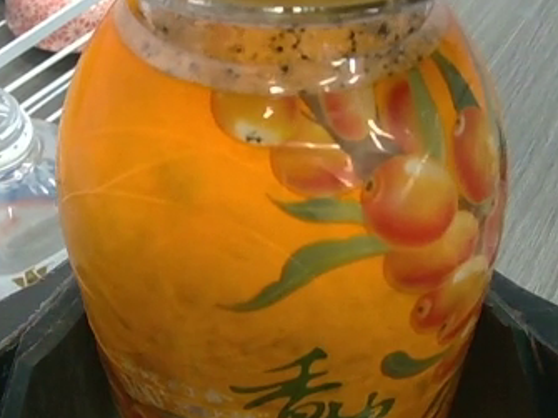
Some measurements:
what's the real distance the point at (122, 407) to the point at (54, 228)
Report lengths in cm. A rough figure will do.
=> About 18 centimetres.
Camera distance of the point at (104, 323) (cm)? A rough figure will do.
=> About 9 centimetres.
How far off is the point at (432, 87) from whoever took this picture (cm)? A rough figure will do.
=> About 7 centimetres.
Tell me if the point at (54, 228) is farther away than the point at (164, 12). Yes or no?
=> Yes.
Which is closer: the point at (495, 353), the point at (282, 210)?
=> The point at (282, 210).
